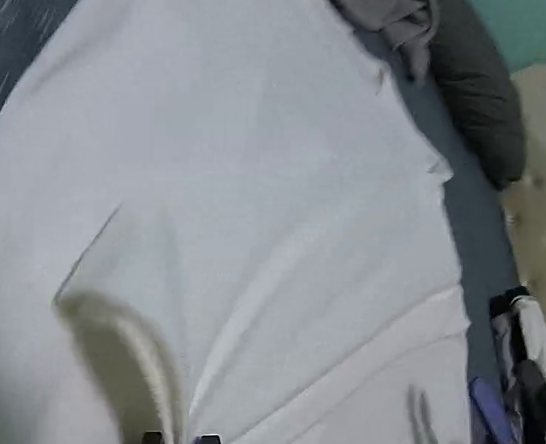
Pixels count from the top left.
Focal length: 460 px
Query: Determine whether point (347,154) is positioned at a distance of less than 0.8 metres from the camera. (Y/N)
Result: Y
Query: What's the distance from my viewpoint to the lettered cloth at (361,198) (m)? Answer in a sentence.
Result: I don't see any lettered cloth in this image.
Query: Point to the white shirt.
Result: (237,176)
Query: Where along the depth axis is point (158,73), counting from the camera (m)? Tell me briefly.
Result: Roughly 0.163 metres.
